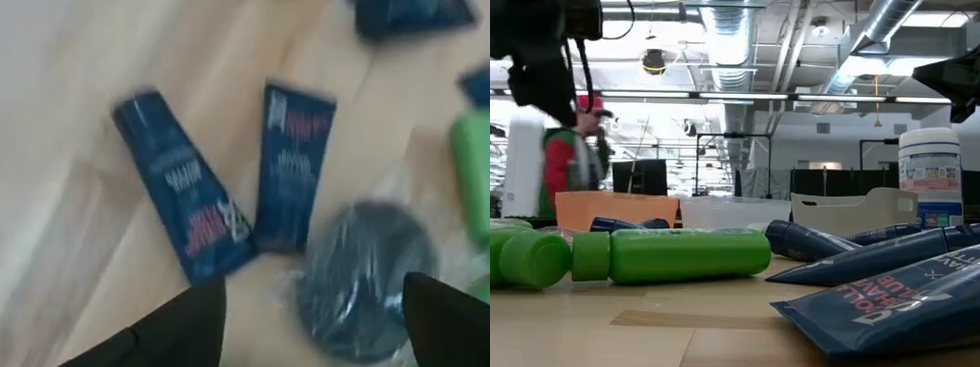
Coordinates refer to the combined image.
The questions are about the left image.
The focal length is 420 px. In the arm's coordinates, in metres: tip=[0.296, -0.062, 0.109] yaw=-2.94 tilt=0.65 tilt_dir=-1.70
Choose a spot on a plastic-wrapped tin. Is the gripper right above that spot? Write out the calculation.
Plastic-wrapped tin: pixel (363, 281)
Going straight down, the gripper lands at: (246, 305)
Gap right in the picture ~ 0.061 m
Gap up in the picture ~ 0.013 m
Picture right, in the arm's axes = (cos(yaw), sin(yaw)) = (cos(-2.94), sin(-2.94)) = (-0.980, -0.200)
Picture up, in the arm's axes = (-sin(yaw), cos(yaw)) = (0.200, -0.980)
Move = gap right * picture right + gap up * picture up = 0.061 * (-0.980, -0.200) + 0.013 * (0.200, -0.980) = (-0.057, -0.025) m
Goal = tip + move = (0.296, -0.062) + (-0.057, -0.025) = (0.239, -0.087) m
Distance to move = sqrt((-0.057)**2 + (-0.025)**2) = 0.062 m
Lined up (within 0.02 m)? 0.062 >= 0.02, so no
